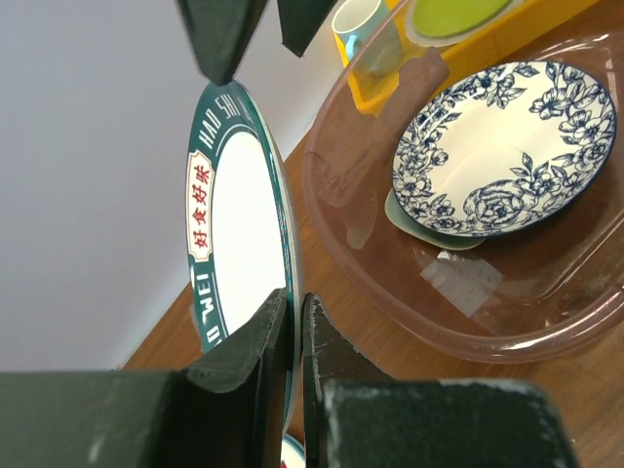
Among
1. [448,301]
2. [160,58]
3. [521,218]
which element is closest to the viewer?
[521,218]

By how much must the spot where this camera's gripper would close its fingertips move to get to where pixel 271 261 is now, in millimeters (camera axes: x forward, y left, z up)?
(38, 15, 12)

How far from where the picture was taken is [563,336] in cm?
19.8

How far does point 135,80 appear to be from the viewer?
52.9 centimetres

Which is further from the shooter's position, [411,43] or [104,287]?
[104,287]

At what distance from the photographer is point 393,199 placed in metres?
0.449

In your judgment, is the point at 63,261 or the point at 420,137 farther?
the point at 63,261

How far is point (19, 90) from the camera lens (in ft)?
1.537

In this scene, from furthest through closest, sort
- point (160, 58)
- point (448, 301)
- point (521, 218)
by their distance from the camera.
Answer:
point (160, 58) > point (448, 301) > point (521, 218)

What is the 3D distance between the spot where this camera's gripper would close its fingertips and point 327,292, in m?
0.355

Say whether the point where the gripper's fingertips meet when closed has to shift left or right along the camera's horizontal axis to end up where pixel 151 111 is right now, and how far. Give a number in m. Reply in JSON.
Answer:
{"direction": "left", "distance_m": 0.239}

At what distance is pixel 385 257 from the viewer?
47.0cm

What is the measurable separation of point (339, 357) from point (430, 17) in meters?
0.579

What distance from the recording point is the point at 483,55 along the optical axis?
47.0cm

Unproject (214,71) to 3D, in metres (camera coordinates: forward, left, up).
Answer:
(0.145, 0.040, 0.064)

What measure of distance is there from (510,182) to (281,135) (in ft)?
1.395

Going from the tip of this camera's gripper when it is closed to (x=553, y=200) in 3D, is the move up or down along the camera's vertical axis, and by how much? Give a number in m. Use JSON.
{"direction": "up", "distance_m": 0.057}

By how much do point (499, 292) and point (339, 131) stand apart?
23.3 cm

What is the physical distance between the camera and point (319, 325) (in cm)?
10.4

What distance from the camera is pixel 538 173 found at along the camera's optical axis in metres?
0.361

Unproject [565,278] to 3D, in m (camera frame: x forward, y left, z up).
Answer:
(0.346, -0.228, -0.038)

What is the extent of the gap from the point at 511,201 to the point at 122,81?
517mm

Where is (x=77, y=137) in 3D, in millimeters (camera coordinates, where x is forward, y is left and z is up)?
(525, 336, 139)

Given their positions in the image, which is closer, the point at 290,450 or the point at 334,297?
the point at 290,450

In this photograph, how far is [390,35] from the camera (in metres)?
0.409

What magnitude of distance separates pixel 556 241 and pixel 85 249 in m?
0.647

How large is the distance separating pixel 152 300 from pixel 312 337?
0.694 m
